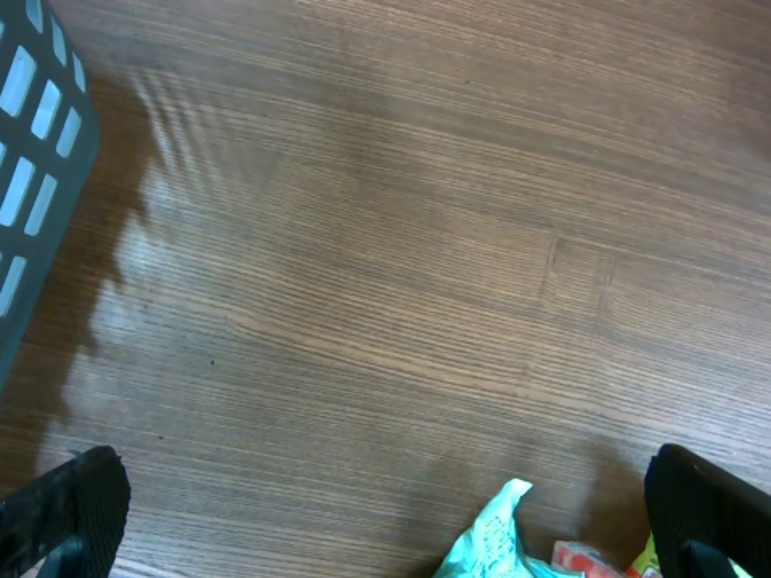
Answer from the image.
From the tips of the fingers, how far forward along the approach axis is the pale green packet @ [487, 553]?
around 99 millimetres

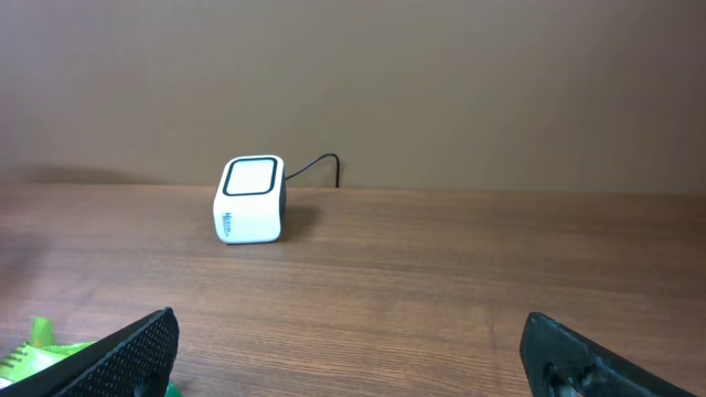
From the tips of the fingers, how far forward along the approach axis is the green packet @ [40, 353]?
around 128 millimetres

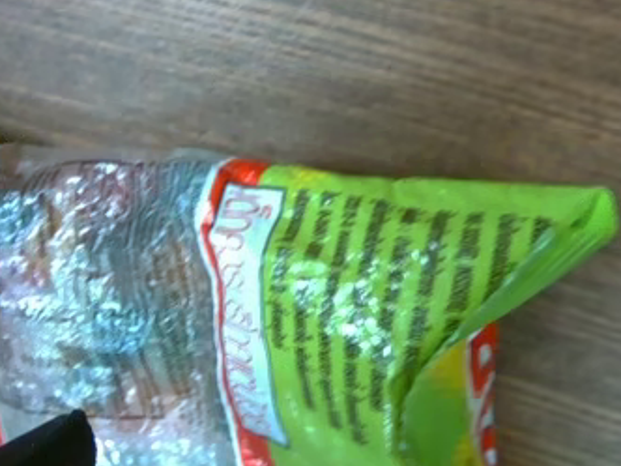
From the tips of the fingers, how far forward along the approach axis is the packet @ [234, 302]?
around 20 millimetres

